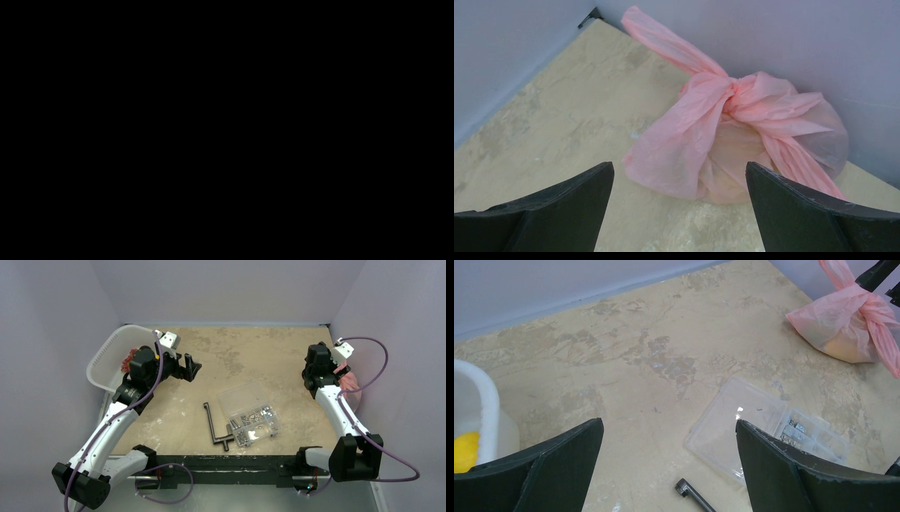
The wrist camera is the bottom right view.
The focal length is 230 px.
how far forward must the claw go to be level with the yellow fruit located at [466, 452]
Tell me briefly. About 60 mm.
need to line the fingers up with the yellow fruit located at [466, 452], which way, left or right? Tell me briefly. Left!
